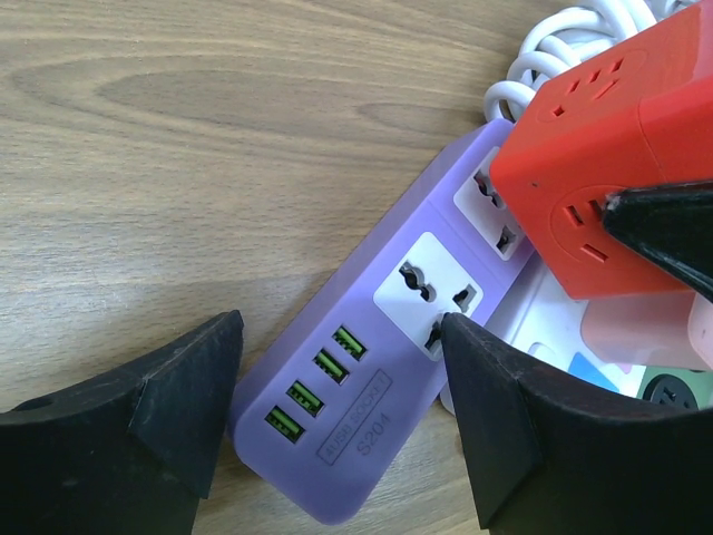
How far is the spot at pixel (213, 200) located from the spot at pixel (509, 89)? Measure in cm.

approx 13 centimeters

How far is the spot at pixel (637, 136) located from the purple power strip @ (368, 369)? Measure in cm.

approx 10 centimeters

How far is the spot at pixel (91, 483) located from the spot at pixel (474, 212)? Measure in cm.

approx 13 centimeters

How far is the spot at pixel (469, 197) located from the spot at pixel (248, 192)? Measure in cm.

approx 8 centimeters

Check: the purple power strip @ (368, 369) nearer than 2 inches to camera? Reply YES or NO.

NO

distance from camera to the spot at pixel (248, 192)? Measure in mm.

Approximately 159 millimeters.

